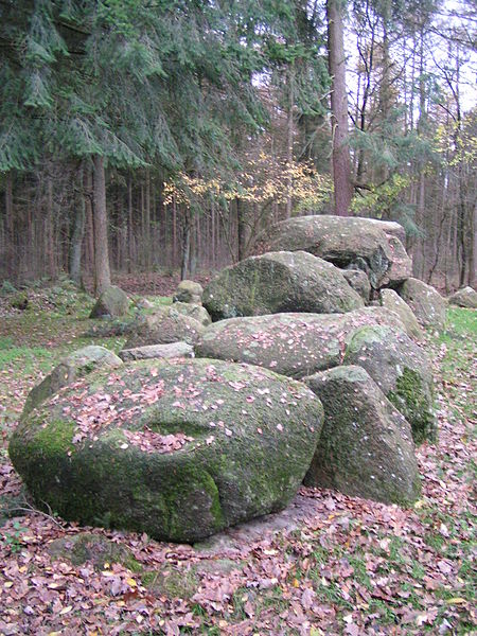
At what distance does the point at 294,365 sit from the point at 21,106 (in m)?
7.82

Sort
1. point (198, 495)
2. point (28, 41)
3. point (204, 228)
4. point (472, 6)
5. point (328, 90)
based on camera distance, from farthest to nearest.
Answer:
1. point (204, 228)
2. point (472, 6)
3. point (328, 90)
4. point (28, 41)
5. point (198, 495)

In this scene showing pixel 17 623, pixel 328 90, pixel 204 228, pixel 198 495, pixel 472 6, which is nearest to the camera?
pixel 17 623

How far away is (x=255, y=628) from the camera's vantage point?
13.3ft

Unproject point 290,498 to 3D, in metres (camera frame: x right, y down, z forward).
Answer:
(0.45, 1.55, 5.27)

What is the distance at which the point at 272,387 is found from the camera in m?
5.42

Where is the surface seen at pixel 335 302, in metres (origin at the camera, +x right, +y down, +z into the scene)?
(1.66, -0.26, 10.51)

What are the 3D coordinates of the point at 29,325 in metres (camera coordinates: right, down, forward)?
(-5.29, 0.20, 15.55)

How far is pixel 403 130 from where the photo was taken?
26281mm

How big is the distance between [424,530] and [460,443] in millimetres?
2350

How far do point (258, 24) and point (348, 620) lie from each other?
11.7 m

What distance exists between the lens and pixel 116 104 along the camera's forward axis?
1292cm

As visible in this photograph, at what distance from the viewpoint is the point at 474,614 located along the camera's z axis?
4.30 metres

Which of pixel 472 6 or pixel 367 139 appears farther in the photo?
pixel 472 6

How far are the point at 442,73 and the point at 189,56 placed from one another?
720 inches

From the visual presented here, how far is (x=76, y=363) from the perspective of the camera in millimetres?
6469

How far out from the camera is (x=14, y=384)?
30.8 feet

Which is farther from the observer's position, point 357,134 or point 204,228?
point 204,228

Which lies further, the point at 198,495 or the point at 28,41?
the point at 28,41

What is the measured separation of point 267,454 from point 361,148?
52.9 feet

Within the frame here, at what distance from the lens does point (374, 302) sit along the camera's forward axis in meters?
12.5

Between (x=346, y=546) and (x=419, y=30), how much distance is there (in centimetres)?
2338

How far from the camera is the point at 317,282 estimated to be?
10.5 metres
